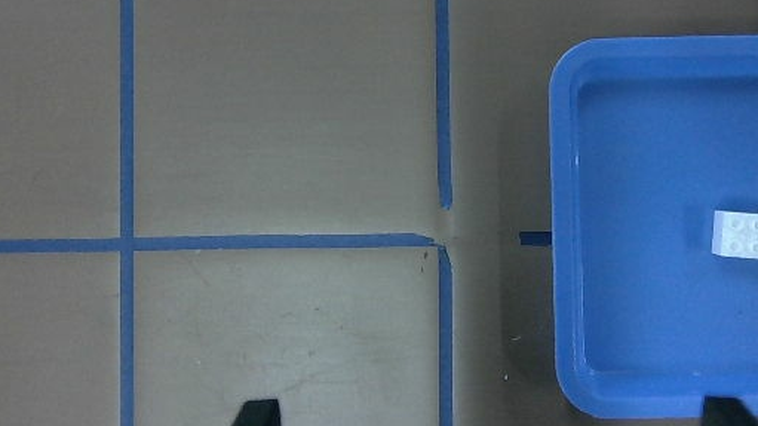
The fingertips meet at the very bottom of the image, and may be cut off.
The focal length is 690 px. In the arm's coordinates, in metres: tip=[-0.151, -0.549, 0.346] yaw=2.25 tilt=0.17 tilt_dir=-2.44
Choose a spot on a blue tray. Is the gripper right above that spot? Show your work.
Blue tray: pixel (677, 129)
Where the gripper would land: (465, 260)
Gap right in the picture ≈ 0.161 m
Gap up in the picture ≈ 0.094 m
Picture right, in the arm's axes = (cos(yaw), sin(yaw)) = (cos(2.25), sin(2.25)) = (-0.628, 0.778)
Picture up, in the arm's axes = (-sin(yaw), cos(yaw)) = (-0.778, -0.628)
Move = gap right × picture right + gap up × picture up = 0.161 × (-0.628, 0.778) + 0.094 × (-0.778, -0.628) = (-0.174, 0.066) m
Target = tip + move = (-0.151, -0.549) + (-0.174, 0.066) = (-0.325, -0.483) m
Length of the move = √((-0.174)² + 0.066²) = 0.186 m
Lined up (within 0.02 m)? 0.186 ≥ 0.02, so no
